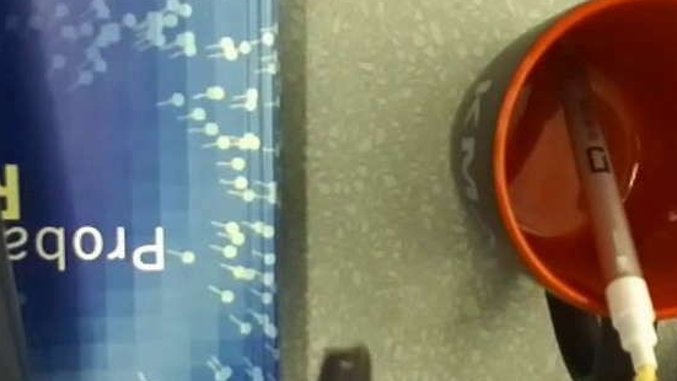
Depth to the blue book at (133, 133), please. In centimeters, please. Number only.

27.0

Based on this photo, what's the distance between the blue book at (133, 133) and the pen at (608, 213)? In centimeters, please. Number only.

13.9

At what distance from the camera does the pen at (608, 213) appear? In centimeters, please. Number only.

25.1

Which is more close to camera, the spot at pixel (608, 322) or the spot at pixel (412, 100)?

spot at pixel (608, 322)

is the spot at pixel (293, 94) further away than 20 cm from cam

yes

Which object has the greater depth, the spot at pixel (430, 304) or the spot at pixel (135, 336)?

spot at pixel (430, 304)

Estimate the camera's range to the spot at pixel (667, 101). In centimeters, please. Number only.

28.5

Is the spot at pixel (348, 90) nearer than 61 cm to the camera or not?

yes

